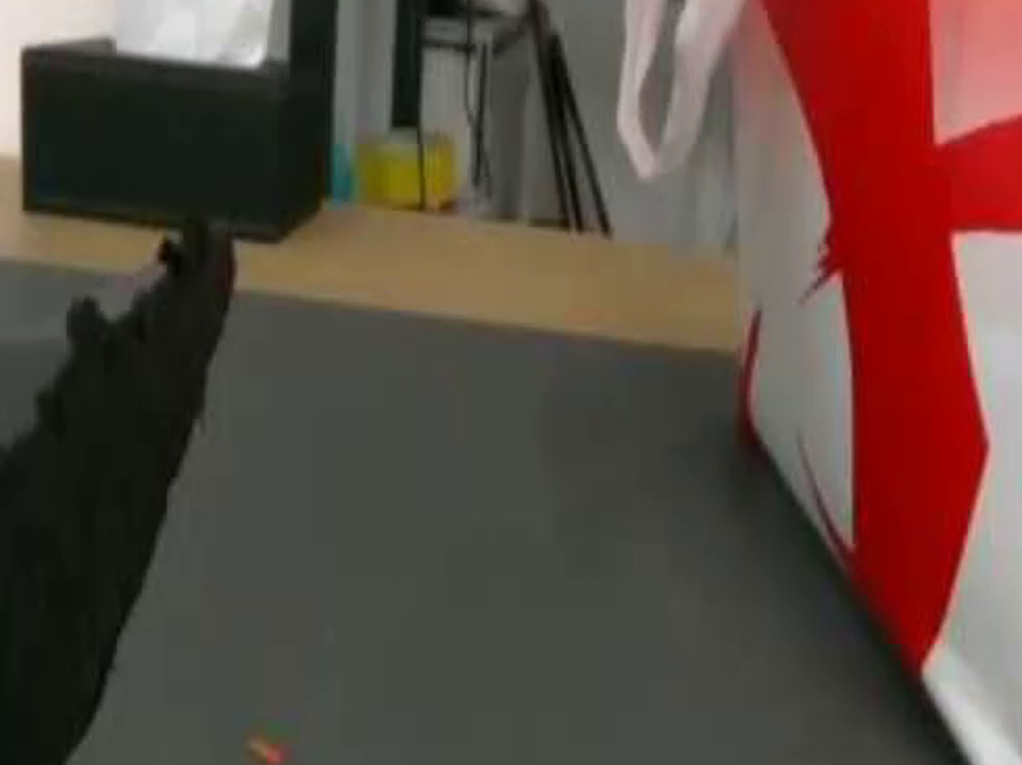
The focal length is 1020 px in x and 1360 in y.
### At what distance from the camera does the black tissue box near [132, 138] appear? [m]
Roughly 0.757m from the viewpoint.

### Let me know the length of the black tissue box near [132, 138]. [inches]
9.1in.

